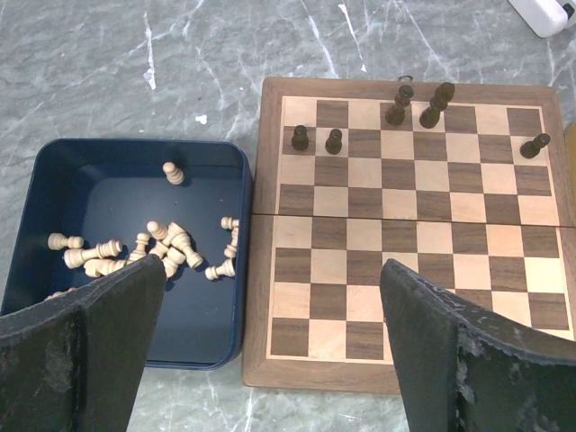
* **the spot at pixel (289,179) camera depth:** 35.7 centimeters.
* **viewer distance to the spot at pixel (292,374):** 31.1 centimeters.
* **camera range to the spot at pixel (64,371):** 8.3 centimeters.
